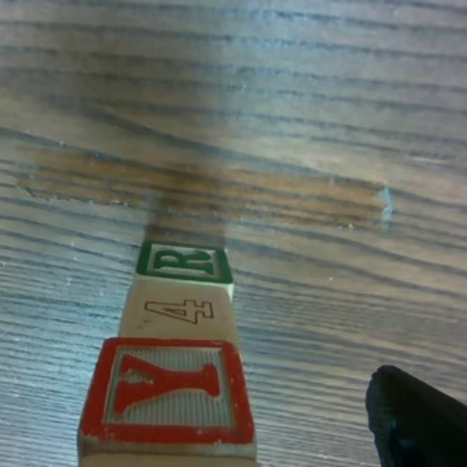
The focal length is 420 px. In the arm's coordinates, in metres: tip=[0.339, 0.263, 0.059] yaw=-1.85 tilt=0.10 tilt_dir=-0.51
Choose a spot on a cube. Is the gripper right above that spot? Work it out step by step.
Cube: at (166, 406)
Spot straight below the gripper: (169, 269)
Offset right in the picture: about -0.002 m
Offset up in the picture: about 0.009 m, ignoring height (the point only appears below the landing spot because of the viewpoint)
Picture right, in the arm's axes = (cos(yaw), sin(yaw)) = (cos(-1.85), sin(-1.85)) = (-0.276, -0.961)
Picture up, in the arm's axes = (-sin(yaw), cos(yaw)) = (0.961, -0.276)
Move = offset right * picture right + offset up * picture up = -0.002 * (-0.276, -0.961) + 0.009 * (0.961, -0.276) = (0.009, -0.001) m
Target = tip + move = (0.339, 0.263) + (0.009, -0.001) = (0.348, 0.262) m
Length of the move = sqrt(0.009^2 + (-0.001)^2) = 0.009 m
Lined up (within 0.02 m)? 0.009 < 0.02, so yes
